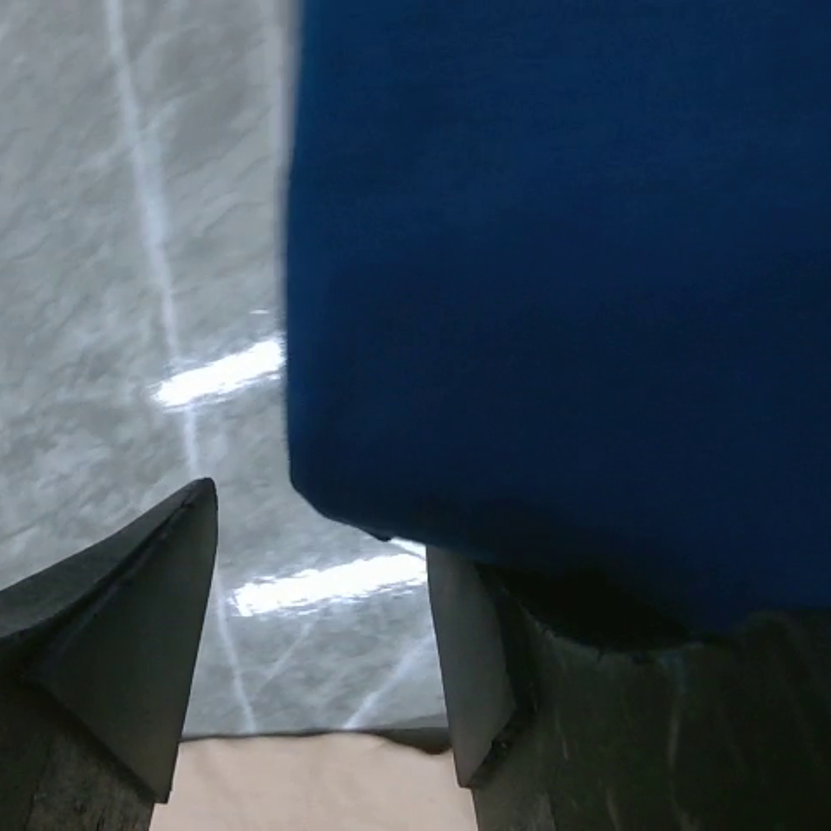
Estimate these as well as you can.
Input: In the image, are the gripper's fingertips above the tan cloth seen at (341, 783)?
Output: yes
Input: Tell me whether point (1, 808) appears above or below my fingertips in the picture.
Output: below
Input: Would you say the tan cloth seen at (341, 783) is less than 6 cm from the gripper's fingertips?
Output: no
